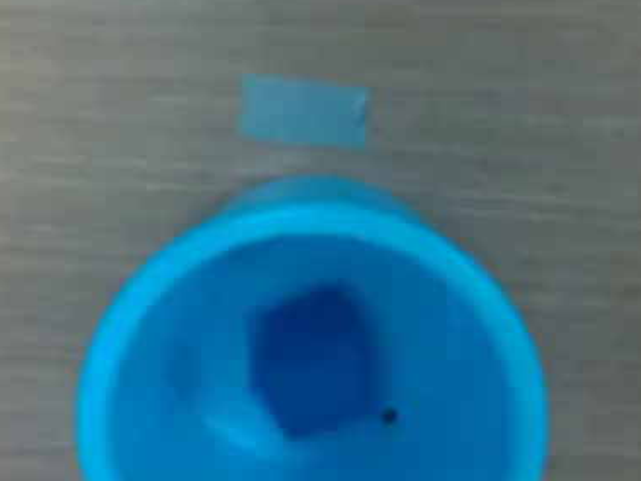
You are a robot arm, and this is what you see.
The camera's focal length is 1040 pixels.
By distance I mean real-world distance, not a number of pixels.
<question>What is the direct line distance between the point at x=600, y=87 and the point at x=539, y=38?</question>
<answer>about 2.1 centimetres</answer>
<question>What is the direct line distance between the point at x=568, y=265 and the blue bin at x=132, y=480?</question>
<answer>about 13.1 centimetres</answer>
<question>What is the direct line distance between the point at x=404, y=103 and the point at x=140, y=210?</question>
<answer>about 7.7 centimetres</answer>
